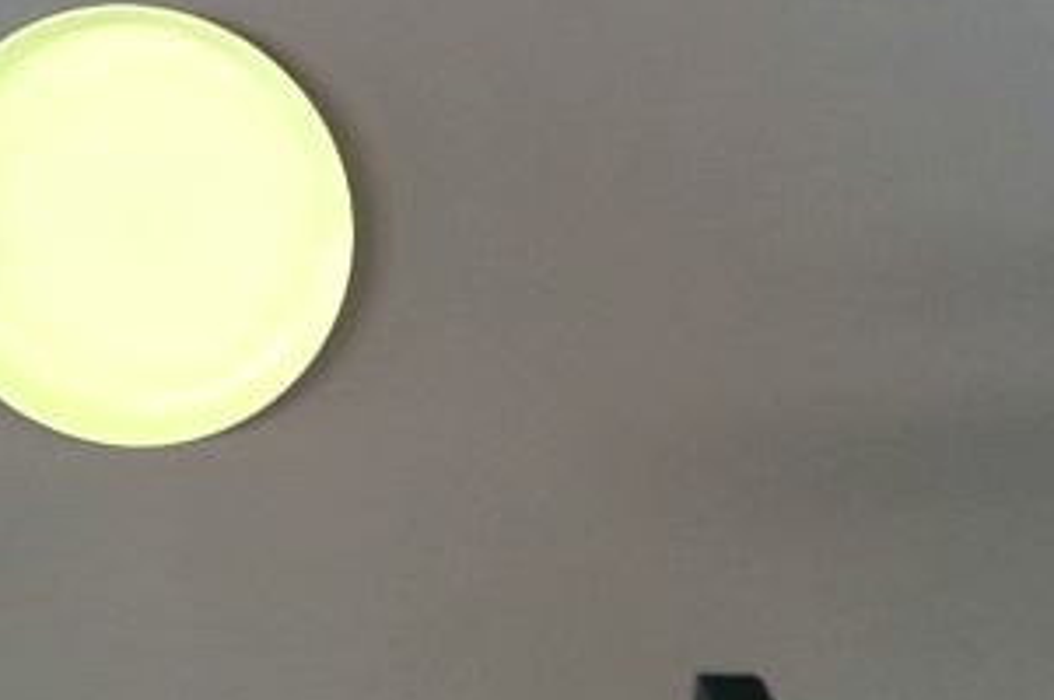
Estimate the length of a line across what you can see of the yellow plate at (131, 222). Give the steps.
Real size: about 18.4 cm
Edges: (133, 5), (133, 446)
Size in pixels = 446 - 5 = 441 px
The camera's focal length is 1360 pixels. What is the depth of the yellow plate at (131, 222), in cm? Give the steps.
Distance = focal length * real size / size in pixels = 1360 * 18.4 / 441 = 56.7 cm
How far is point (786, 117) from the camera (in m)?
0.55
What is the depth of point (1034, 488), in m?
0.57
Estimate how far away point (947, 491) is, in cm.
57.0
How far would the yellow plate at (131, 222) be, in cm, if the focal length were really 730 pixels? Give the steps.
Distance = focal length * real size / size in pixels = 730 * 18.4 / 441 = 30.5 cm
